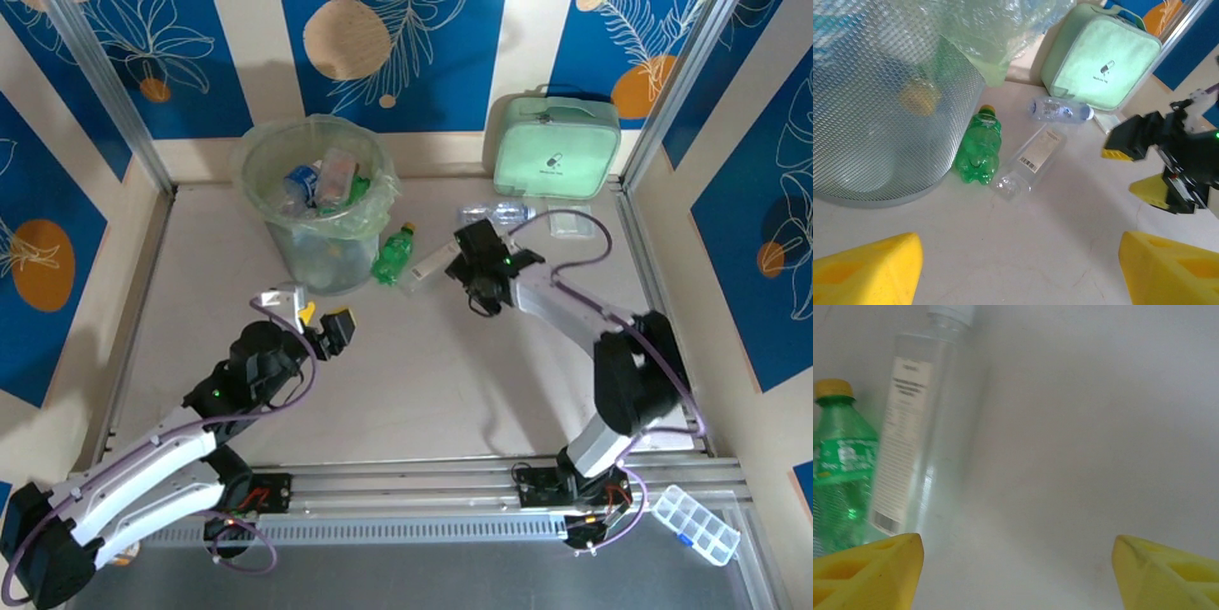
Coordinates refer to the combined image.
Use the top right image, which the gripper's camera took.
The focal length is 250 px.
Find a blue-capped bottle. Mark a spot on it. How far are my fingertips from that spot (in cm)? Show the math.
Where the fingertips would meet: at (1020, 245), depth ≈ 9.4 cm
Blue-capped bottle: at (1059, 110), depth ≈ 55.1 cm
Ahead = object depth - fingertip depth = 55.1 - 9.4 = 45.7 cm
Right of the fingertips ≈ 9.4 cm
Down from the fingertips ≈ -12.7 cm
Distance = √(ahead² + right² + down²) = √(45.7² + 9.4² + (-12.7)²) = 48.4 cm
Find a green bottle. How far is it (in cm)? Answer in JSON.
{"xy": [979, 147], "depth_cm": 35.3}
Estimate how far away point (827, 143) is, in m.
0.209
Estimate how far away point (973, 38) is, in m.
0.166
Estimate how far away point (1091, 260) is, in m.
0.360
